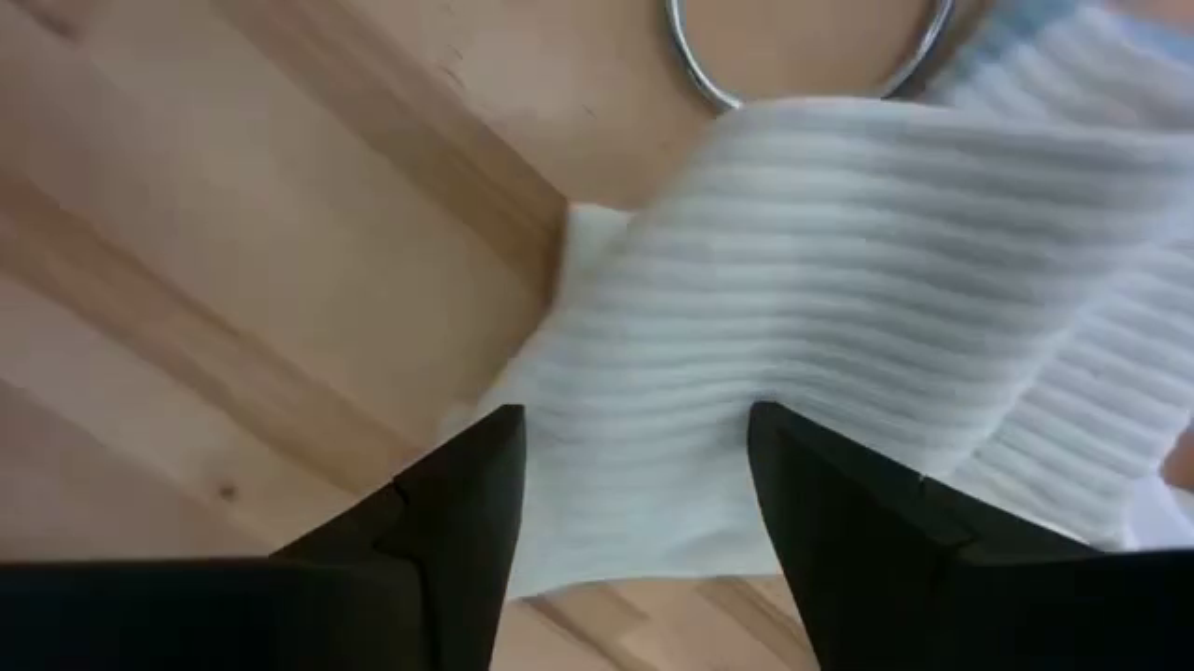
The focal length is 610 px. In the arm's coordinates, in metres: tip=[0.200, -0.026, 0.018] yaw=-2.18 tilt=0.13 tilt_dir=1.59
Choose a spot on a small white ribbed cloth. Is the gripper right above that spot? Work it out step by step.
Small white ribbed cloth: pixel (877, 261)
Where the gripper would land: (652, 412)
Gap right in the image ≈ 0.037 m
Gap up in the image ≈ 0.031 m
Image right, in the arm's axes = (cos(yaw), sin(yaw)) = (cos(-2.18), sin(-2.18)) = (-0.572, -0.820)
Image up, in the arm's axes = (-sin(yaw), cos(yaw)) = (0.820, -0.572)
Move = gap right · image right + gap up · image up = 0.037 · (-0.572, -0.820) + 0.031 · (0.820, -0.572) = (0.004, -0.048) m
New position = tip + move = (0.200, -0.026) + (0.004, -0.048) = (0.204, -0.074) m
Distance to move = √(0.004² + (-0.048)²) = 0.048 m
Lined up (within 0.02 m)? 0.048 ≥ 0.02, so no
